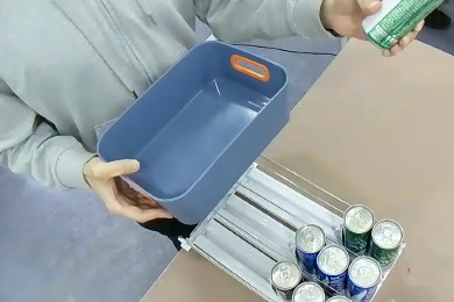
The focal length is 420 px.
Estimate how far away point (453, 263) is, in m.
0.758
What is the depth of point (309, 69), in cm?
224.5
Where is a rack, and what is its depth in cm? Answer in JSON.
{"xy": [248, 234], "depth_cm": 84.1}
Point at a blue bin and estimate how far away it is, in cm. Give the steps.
Position in the image: (198, 128)
Edges: (142, 190), (257, 56)
Span in the image = √((257 − 142)² + (190 − 56)²) = 177 px
Actual span ≈ 28.9 cm
Depth = focal length × actual span ÷ span in the image = 420 × 28.9 ÷ 177 = 68.6 cm
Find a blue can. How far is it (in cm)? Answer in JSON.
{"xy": [310, 236], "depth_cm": 67.9}
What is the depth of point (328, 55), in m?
2.279
